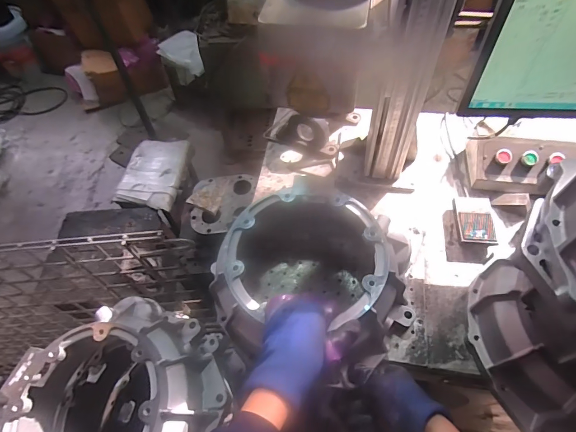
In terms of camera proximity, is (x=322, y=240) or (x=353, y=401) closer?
(x=353, y=401)

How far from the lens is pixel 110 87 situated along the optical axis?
2134 millimetres

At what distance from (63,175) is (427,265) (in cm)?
189.4

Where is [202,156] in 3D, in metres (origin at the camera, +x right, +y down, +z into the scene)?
(-0.493, -0.343, 2.083)

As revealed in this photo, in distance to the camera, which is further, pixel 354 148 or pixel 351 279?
pixel 354 148

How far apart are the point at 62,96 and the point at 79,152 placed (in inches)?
22.07

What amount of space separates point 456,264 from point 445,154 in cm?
27.7

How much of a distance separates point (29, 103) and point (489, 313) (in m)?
2.603

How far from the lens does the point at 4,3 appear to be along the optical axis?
2022 mm

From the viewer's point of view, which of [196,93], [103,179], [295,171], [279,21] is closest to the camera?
[279,21]

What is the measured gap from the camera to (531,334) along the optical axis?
483 millimetres

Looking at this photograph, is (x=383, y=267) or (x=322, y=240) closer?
(x=383, y=267)

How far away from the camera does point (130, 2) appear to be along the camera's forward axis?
2.006m

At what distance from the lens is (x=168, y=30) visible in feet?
7.495

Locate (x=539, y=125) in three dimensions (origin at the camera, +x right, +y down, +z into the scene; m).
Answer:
(0.670, -0.241, 0.960)

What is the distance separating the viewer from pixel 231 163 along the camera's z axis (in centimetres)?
193.8

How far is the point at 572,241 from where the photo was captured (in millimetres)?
360

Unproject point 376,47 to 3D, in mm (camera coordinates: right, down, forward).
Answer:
(134, -254, 543)

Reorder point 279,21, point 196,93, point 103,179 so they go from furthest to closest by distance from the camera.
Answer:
point 196,93 → point 103,179 → point 279,21

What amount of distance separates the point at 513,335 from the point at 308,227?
0.373m

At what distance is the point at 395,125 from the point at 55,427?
0.810 metres

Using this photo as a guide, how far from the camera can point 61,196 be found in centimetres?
175.7

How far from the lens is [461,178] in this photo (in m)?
0.781
